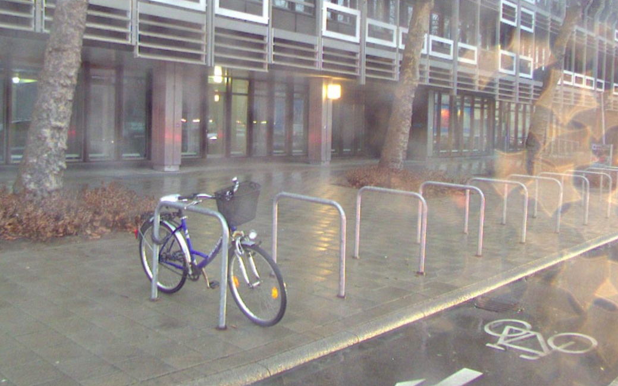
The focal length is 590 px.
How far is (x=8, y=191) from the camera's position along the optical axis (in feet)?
24.1

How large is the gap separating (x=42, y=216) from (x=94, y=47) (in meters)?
8.73

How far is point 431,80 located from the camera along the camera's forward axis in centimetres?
2549

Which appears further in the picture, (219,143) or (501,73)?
(501,73)

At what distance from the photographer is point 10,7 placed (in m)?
12.0

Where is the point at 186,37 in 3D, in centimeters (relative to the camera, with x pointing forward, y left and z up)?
(1469, 314, 384)

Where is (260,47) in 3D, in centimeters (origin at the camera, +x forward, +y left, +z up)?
(1719, 143, 413)

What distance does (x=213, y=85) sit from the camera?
24.3 meters

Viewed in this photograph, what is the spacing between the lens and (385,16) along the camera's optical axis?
2496 centimetres

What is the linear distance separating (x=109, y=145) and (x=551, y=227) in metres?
13.2

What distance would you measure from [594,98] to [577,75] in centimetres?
433

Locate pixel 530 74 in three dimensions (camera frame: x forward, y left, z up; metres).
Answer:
(34.29, -11.94, 6.31)

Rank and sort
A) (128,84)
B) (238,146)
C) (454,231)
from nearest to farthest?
(454,231), (128,84), (238,146)

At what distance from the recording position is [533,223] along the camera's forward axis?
35.7 ft

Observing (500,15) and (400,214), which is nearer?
(400,214)

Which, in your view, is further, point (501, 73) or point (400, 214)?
point (501, 73)

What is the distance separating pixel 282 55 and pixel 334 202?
8.87m

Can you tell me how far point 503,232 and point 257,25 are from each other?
32.5 ft

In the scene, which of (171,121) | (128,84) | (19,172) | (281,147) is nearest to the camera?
(19,172)

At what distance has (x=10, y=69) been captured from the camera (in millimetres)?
15011

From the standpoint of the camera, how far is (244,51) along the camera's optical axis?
18031 mm

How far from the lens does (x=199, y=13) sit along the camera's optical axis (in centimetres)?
1511

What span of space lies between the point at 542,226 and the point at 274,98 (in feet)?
64.0
